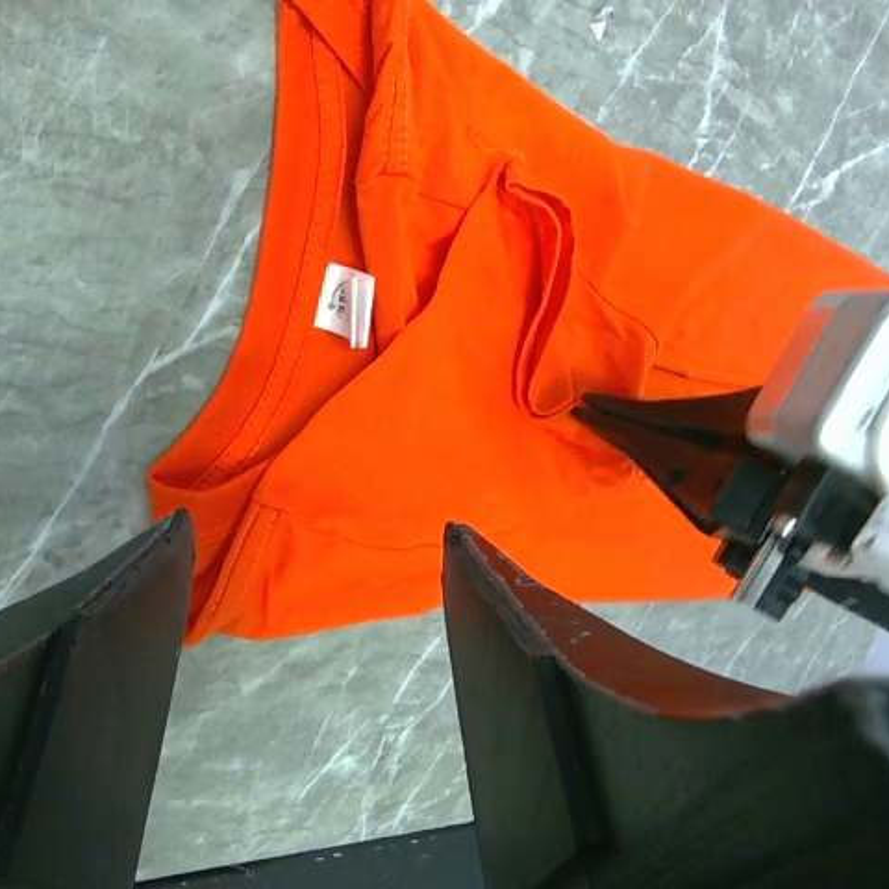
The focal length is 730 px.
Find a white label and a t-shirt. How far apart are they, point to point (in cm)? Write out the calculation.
White label: at (345, 295), depth ≈ 27.9 cm
T-shirt: at (552, 263), depth ≈ 30.9 cm
Offset across the image ≈ 9.1 cm
Depth offset = 30.9 - 27.9 = 3.0 cm
Straight-line distance = √(offset across the image² + depth offset²) = √(9.1² + 3.0²) = 9.6 cm
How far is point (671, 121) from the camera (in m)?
0.36
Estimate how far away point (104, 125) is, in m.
0.23
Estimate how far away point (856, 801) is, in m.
0.03
